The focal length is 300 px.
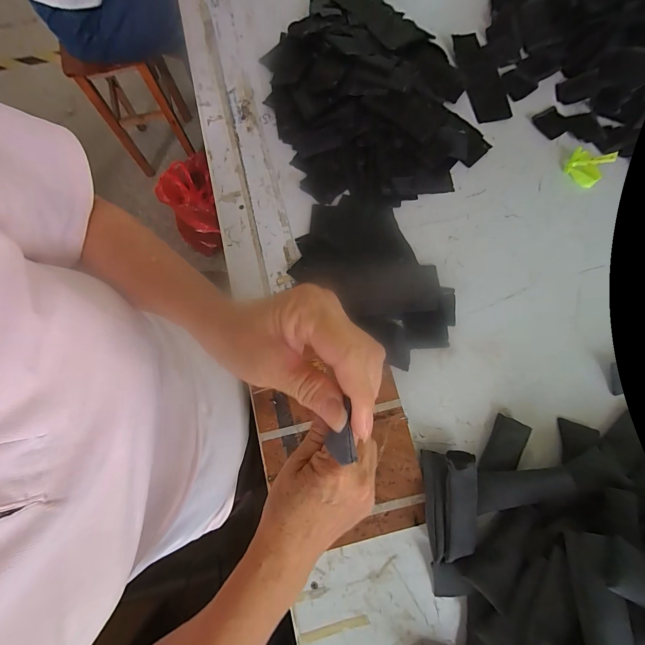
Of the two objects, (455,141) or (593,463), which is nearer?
(593,463)

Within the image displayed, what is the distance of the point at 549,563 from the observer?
29.2 centimetres

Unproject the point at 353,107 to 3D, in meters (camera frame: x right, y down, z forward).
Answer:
(0.046, -0.321, 0.442)

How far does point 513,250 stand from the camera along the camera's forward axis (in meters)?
0.428

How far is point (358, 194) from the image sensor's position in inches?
17.39

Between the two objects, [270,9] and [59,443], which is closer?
[59,443]

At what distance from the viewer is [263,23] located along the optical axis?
53.9cm

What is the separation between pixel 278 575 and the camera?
0.642 ft

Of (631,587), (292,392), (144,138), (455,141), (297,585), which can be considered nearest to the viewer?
(292,392)

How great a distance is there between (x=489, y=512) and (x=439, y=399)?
0.435 feet

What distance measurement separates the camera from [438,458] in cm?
35.2

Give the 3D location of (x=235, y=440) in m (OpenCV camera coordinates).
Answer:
(-0.110, 0.148, 0.373)

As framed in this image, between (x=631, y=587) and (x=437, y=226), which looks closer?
(x=631, y=587)

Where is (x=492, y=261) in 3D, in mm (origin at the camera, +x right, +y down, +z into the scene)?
(244, -88, 427)

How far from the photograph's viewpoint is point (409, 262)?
0.423m

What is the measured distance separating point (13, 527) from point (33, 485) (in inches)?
0.69

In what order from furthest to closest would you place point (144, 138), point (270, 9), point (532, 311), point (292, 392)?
point (144, 138)
point (270, 9)
point (532, 311)
point (292, 392)

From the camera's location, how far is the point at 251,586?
7.58 inches

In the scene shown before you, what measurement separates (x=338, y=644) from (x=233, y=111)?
28.85 inches

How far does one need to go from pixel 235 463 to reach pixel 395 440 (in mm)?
203

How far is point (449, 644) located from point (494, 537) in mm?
127

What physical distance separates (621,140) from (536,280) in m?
0.280

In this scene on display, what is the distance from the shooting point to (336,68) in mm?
433
